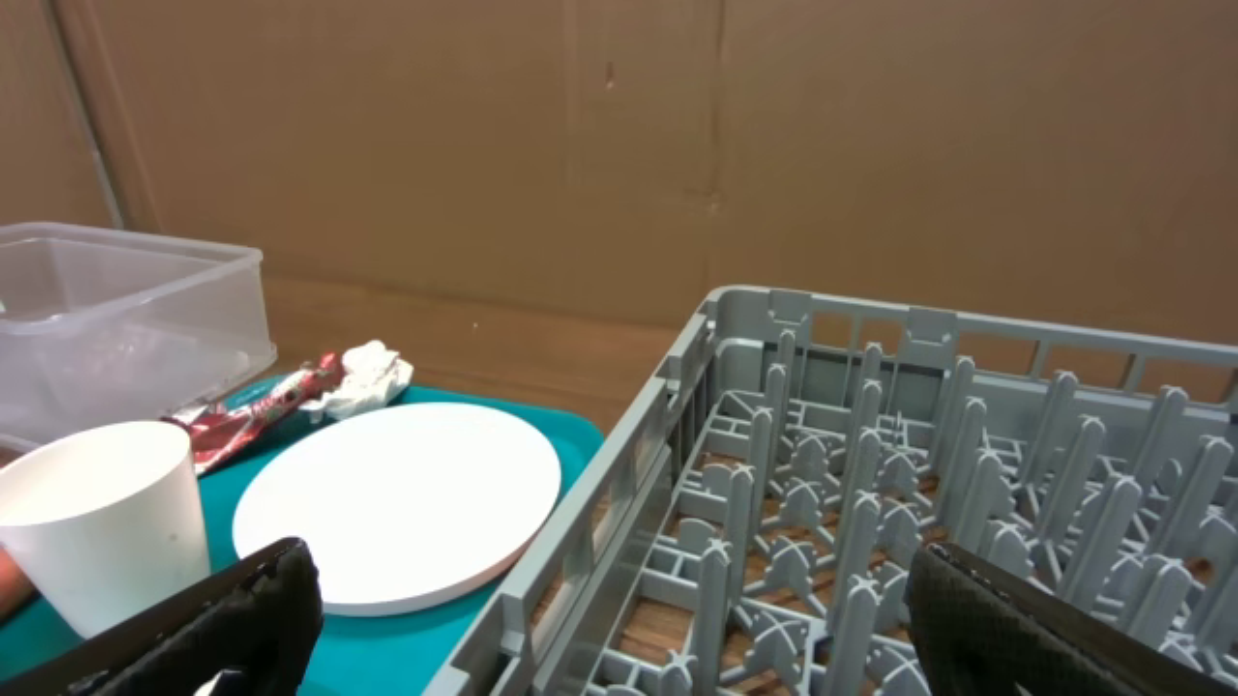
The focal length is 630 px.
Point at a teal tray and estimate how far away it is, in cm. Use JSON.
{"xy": [380, 656], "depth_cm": 29.7}
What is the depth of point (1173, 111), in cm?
45.6
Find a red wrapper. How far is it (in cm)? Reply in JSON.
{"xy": [221, 428], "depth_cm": 43.3}
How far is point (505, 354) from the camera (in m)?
0.604
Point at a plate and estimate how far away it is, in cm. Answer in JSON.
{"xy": [414, 492], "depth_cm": 40.4}
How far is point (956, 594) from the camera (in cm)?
8.3
